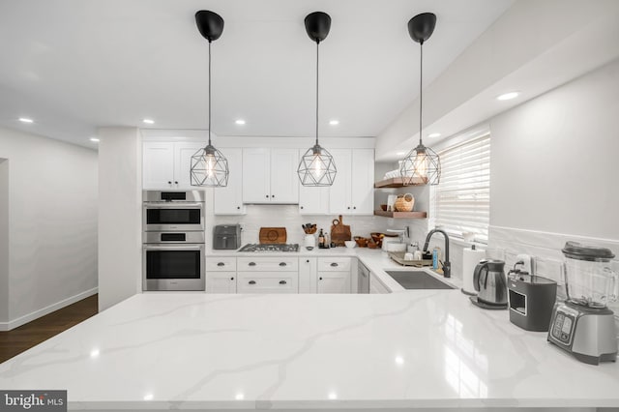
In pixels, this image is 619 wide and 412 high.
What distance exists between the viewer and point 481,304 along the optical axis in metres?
1.46

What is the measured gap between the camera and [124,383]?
0.82 m

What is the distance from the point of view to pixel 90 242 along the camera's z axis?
452 cm

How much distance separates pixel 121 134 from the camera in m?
3.25

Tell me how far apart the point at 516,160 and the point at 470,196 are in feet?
2.07

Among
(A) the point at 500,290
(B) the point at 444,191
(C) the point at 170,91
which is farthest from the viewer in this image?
(B) the point at 444,191

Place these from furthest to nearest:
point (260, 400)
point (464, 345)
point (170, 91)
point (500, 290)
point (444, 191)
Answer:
point (444, 191), point (170, 91), point (500, 290), point (464, 345), point (260, 400)

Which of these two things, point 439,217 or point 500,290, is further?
point 439,217

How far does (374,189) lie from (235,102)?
2218mm

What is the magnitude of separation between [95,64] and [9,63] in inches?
22.1

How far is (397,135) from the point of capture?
9.10 feet

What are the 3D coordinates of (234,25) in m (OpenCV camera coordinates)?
(-0.39, -0.94, 1.39)

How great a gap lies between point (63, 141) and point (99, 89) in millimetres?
2674

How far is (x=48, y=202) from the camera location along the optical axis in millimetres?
3799

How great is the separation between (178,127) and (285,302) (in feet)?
8.98

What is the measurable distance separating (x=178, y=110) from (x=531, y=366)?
311cm

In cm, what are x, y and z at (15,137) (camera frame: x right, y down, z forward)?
(-371, -86, 338)

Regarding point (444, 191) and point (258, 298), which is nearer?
point (258, 298)

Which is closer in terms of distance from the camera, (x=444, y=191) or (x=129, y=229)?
(x=444, y=191)

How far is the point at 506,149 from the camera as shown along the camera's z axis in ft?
5.65

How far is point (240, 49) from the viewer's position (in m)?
1.61

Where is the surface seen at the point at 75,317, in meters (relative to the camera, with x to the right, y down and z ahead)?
(-3.26, 1.56, 3.73)

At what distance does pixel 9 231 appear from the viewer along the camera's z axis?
3.33m
